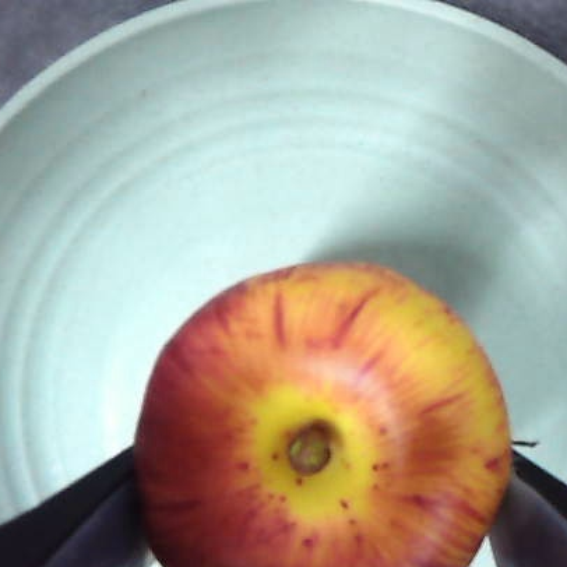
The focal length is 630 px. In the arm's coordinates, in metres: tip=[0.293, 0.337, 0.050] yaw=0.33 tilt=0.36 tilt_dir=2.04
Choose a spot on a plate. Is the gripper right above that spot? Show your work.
Plate: pixel (48, 210)
Going straight down, the gripper lands at: (323, 454)
Gap right in the image ≈ -0.070 m
Gap up in the image ≈ 0.055 m
Image right, in the arm's axes = (cos(yaw), sin(yaw)) = (cos(0.33), sin(0.33)) = (0.946, 0.324)
Image up, in the arm's axes = (-sin(yaw), cos(yaw)) = (-0.324, 0.946)
Move = gap right · image right + gap up · image up = -0.070 · (0.946, 0.324) + 0.055 · (-0.324, 0.946) = (-0.084, 0.029) m
New position = tip + move = (0.293, 0.337) + (-0.084, 0.029) = (0.209, 0.366) m
Length of the move = √((-0.084)² + 0.029²) = 0.089 m
Lined up (within 0.02 m)? 0.089 ≥ 0.02, so no
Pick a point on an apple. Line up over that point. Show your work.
Apple: pixel (320, 447)
Going straight down, the gripper lands at: (323, 454)
Gap right in the image ≈ 0.001 m
Gap up in the image ≈ 0.008 m
Image right, in the arm's axes = (cos(yaw), sin(yaw)) = (cos(0.33), sin(0.33)) = (0.946, 0.324)
Image up, in the arm's axes = (-sin(yaw), cos(yaw)) = (-0.324, 0.946)
Move = gap right · image right + gap up · image up = 0.001 · (0.946, 0.324) + 0.008 · (-0.324, 0.946) = (-0.002, 0.008) m
New position = tip + move = (0.293, 0.337) + (-0.002, 0.008) = (0.291, 0.345) m
Length of the move = √((-0.002)² + 0.008²) = 0.008 m
Already lined up (within 0.02 m)? 0.008 < 0.02, so yes
